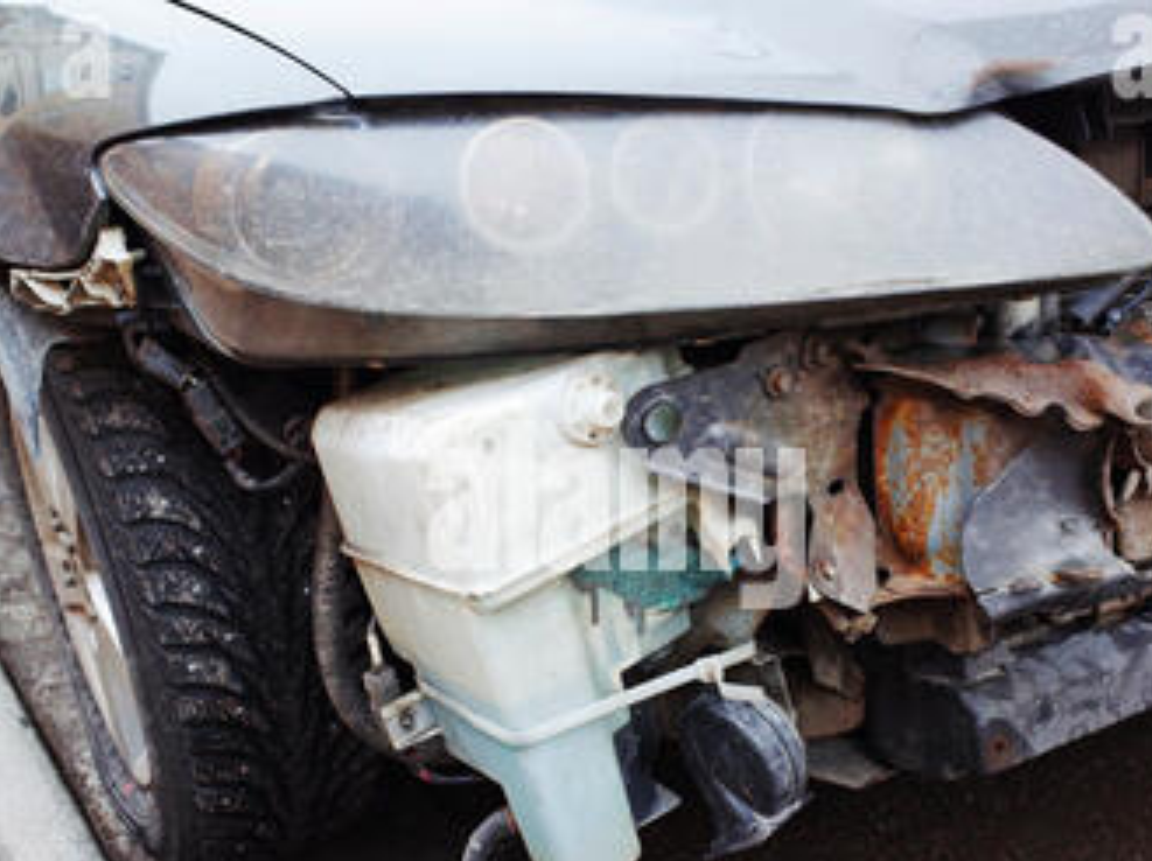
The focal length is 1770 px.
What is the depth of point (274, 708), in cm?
130.2
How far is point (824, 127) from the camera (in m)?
1.057
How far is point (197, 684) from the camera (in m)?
1.264
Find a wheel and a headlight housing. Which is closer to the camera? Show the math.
Wheel: at (190, 631), depth ≈ 125.3 cm
Headlight housing: at (607, 225), depth ≈ 101.6 cm
Compare the depths: 101.6 < 125.3
Closer: headlight housing
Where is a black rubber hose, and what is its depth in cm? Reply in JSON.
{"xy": [341, 631], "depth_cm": 123.1}
